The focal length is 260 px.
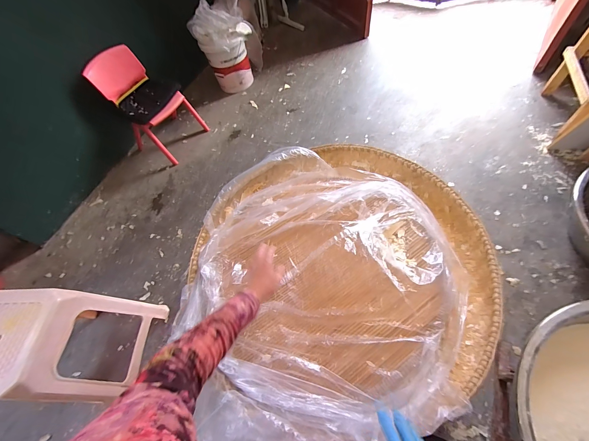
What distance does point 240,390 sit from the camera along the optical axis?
22.67 inches

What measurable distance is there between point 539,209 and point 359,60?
1.434 meters

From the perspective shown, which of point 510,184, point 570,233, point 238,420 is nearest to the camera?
point 238,420

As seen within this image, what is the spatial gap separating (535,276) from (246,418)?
1.153 meters

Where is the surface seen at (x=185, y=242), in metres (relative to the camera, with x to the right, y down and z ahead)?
(-0.552, 0.113, 1.307)

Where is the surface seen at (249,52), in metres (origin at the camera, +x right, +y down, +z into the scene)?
(-0.302, -1.123, 1.721)

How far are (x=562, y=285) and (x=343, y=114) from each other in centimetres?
128.8

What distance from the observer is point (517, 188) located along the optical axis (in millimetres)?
1217

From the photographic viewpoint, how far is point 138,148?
1.558m

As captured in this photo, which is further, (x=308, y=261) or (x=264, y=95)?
(x=264, y=95)

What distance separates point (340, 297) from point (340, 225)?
18.9cm

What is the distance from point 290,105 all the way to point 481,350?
1.578 metres

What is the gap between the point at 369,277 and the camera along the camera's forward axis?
0.609m

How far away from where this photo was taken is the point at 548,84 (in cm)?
144.9

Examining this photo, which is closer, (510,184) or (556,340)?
(556,340)

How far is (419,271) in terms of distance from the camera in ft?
2.053

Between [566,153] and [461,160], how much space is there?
0.482m

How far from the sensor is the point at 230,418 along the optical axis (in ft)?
1.713

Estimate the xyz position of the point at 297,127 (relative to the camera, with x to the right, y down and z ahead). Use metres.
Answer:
(0.021, -0.568, 1.576)

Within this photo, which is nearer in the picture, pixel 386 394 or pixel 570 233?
pixel 386 394

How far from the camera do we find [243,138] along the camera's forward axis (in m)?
1.581

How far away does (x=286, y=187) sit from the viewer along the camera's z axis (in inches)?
33.62

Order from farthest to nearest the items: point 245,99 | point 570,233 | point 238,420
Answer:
1. point 245,99
2. point 570,233
3. point 238,420
